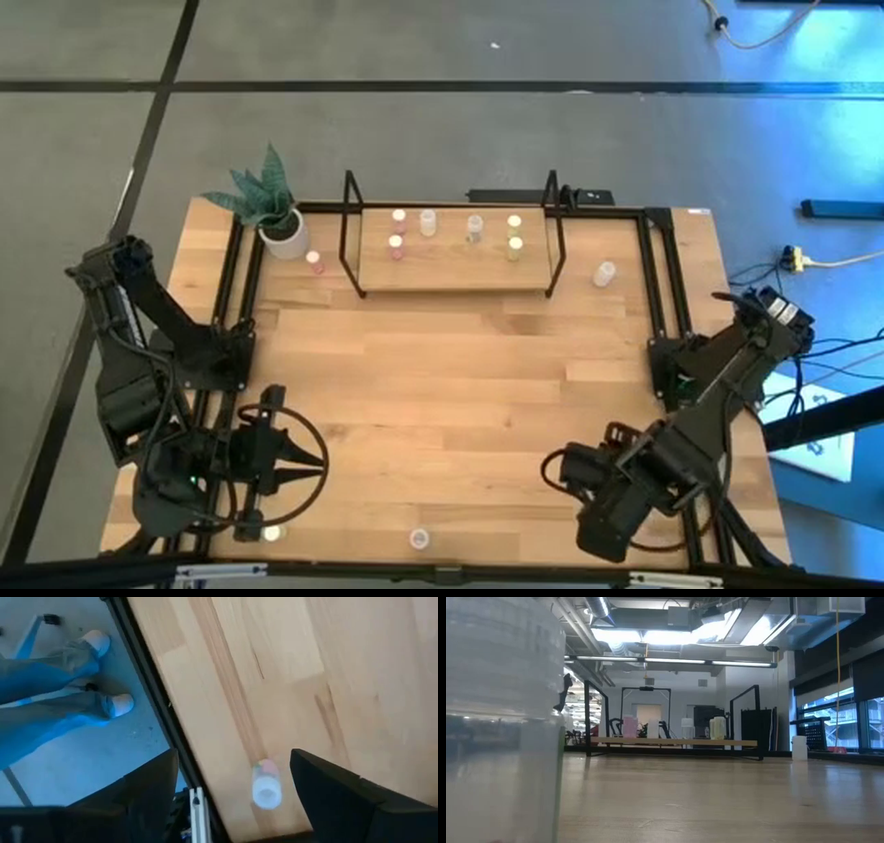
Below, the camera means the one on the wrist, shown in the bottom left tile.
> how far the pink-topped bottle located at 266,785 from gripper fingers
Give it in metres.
0.151 metres
